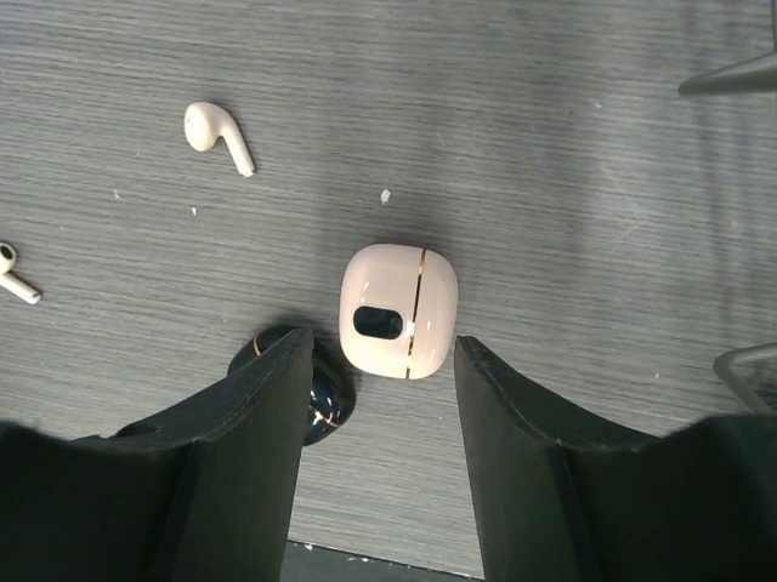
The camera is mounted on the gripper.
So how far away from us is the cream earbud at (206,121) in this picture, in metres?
0.17 metres
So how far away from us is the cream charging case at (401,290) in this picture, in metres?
0.17 metres
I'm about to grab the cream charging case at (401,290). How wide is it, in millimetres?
43 millimetres
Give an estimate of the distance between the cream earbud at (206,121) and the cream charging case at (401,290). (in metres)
0.09 metres
